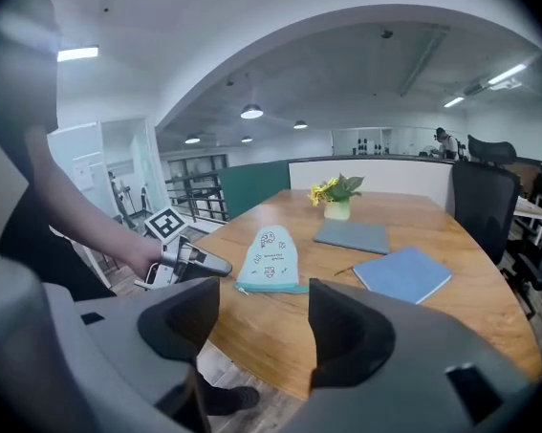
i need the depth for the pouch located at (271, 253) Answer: ~35.3 cm
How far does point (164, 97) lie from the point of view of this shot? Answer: ~162.5 cm
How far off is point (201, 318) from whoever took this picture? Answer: ~6.8 cm
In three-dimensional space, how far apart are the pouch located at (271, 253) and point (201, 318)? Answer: ~28.9 cm
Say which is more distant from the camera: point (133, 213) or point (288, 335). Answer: point (133, 213)
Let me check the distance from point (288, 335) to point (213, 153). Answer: ~575.7 cm
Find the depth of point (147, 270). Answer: ~20.3 cm
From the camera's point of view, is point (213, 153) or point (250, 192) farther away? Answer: point (213, 153)
